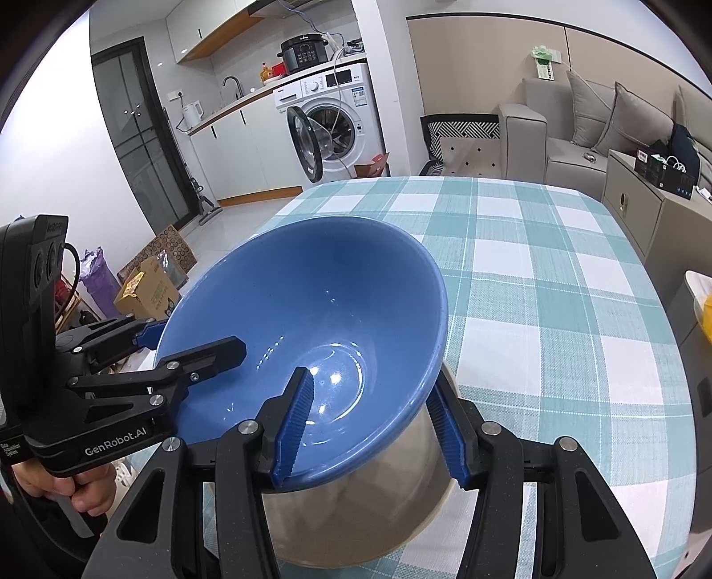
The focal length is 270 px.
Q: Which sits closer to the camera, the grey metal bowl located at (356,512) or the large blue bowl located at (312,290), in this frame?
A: The grey metal bowl is closer.
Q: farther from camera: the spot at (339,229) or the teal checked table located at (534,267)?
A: The teal checked table located at (534,267) is more distant.
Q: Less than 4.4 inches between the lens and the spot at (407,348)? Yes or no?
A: No
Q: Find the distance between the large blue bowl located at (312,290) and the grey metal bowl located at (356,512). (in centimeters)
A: About 16.1 centimeters, straight-line.
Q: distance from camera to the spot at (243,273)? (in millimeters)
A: Around 184 millimeters.
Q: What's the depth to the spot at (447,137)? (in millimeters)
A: 1575 millimeters, roughly.
